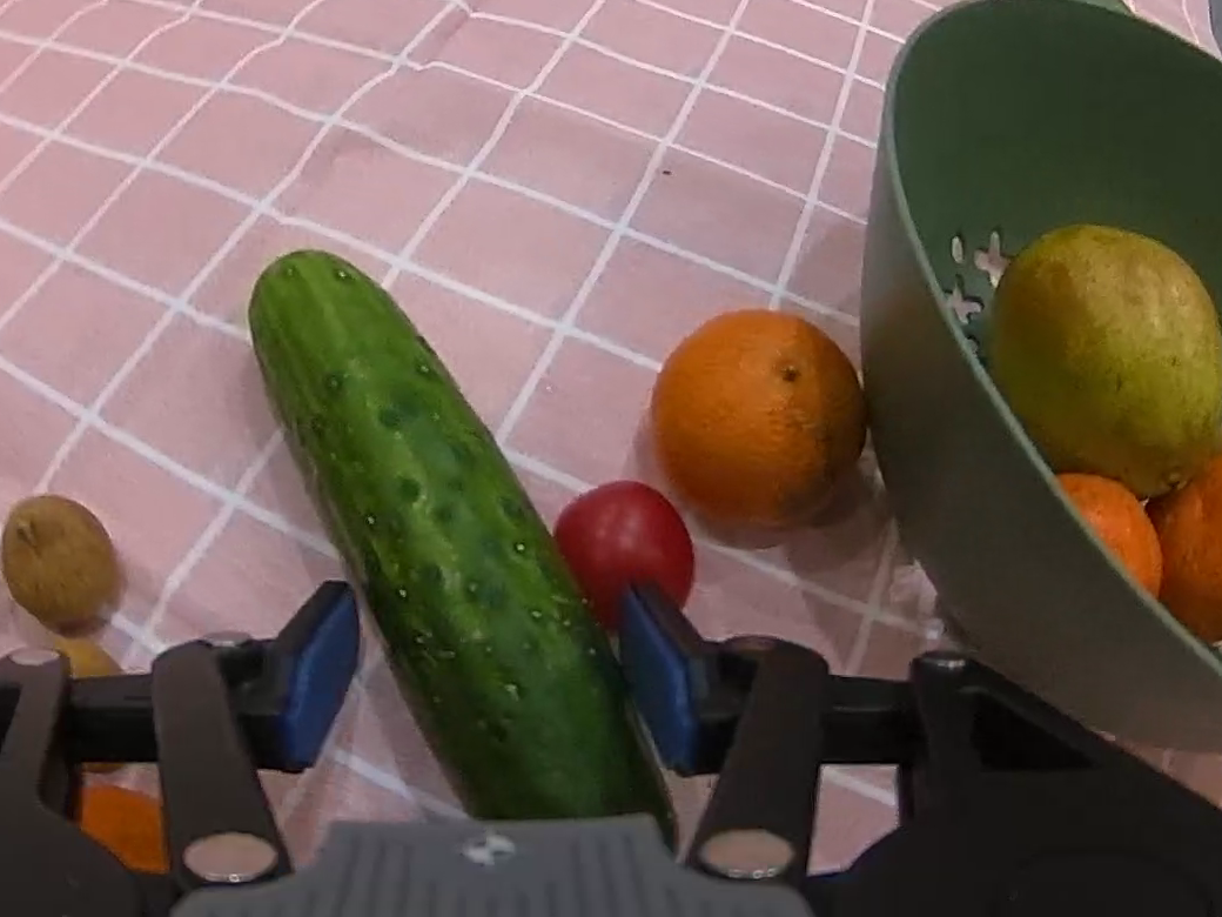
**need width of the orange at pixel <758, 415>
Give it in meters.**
Just about 0.047 meters.

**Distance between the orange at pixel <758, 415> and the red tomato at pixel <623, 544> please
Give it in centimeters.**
3.7 centimeters or so.

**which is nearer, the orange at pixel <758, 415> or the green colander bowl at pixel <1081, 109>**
The orange is closer to the camera.

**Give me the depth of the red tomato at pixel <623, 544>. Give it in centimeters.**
Estimated at 16.6 centimeters.

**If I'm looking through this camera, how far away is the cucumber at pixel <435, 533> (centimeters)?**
The camera is 15.1 centimeters from the cucumber at pixel <435, 533>.

